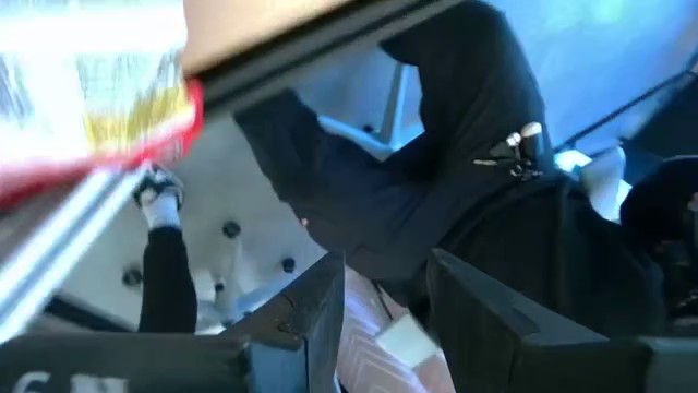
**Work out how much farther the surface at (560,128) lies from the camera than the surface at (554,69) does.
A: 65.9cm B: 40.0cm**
B

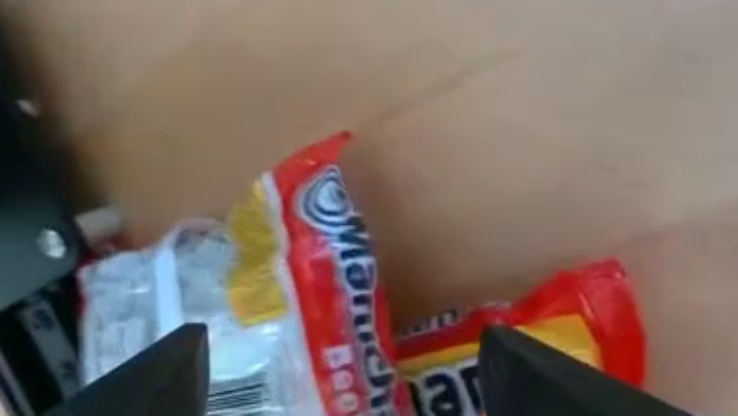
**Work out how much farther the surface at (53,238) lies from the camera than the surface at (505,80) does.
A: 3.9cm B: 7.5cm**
A

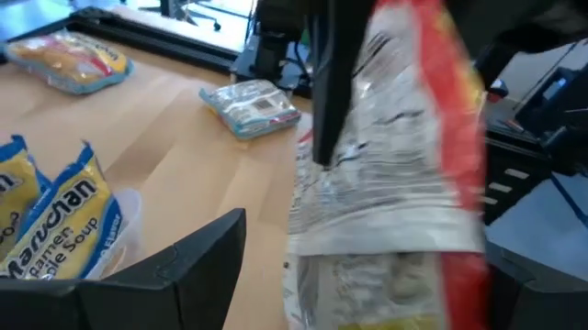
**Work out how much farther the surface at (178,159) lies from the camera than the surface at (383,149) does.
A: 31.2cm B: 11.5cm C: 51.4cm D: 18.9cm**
A

